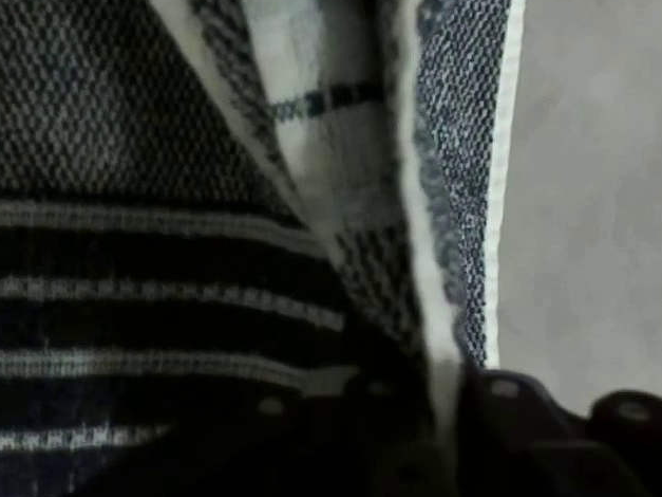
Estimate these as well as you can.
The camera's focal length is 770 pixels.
At what distance from the camera does the spot at pixel [86, 44] appear? No need to be exact. Tell me briefly.
Answer: 21 cm or so.
What's the camera depth reading for the spot at pixel [411, 330]? No need to be exact. Tell me briefly.
Answer: 15 cm from the camera.
Please identify which of the spot at pixel [352, 261] and the spot at pixel [634, 312] is nearest the camera. Tell me briefly.
Answer: The spot at pixel [352, 261], it seems.
How far is the spot at pixel [18, 478] from me, looking through this camera? No need to be exact. Tell me briefly.
Answer: Maybe 20 cm.
Which is further into the scene, the spot at pixel [248, 122] or the spot at pixel [656, 257]? Tell me briefly.
Answer: I'd go with the spot at pixel [656, 257].
What's the as-the-crow-flies distance from the spot at pixel [656, 257] to the spot at pixel [352, 261]? No need to be exact. Tell me briefly.
Answer: Approximately 27 cm.
The spot at pixel [18, 478] and the spot at pixel [86, 44]: distance? No need to be exact. Tell me briefly.
Answer: I get 12 cm.
What's the 3D distance the spot at pixel [411, 330] to the spot at pixel [248, 122]? No need to be exact. Tell me briefly.
Answer: About 5 cm.
